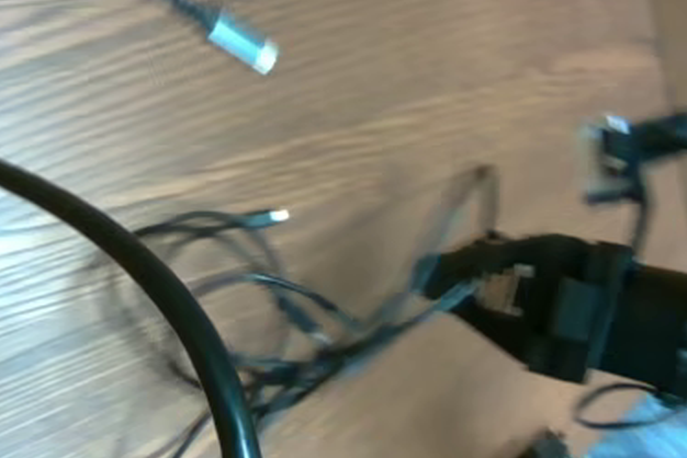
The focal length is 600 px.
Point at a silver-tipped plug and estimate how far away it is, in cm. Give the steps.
Pixel: (234, 35)
Edges: (213, 24), (274, 62)
Span in pixels = sqrt((274 - 213)^2 + (62 - 24)^2) = 72 px
Physical span: about 5.3 cm
Distance from the camera = focal length * physical span / span in pixels = 600 * 5.3 / 72 = 44.2 cm
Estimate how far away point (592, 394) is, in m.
0.69
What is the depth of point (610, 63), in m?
0.72
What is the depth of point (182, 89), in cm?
41.5
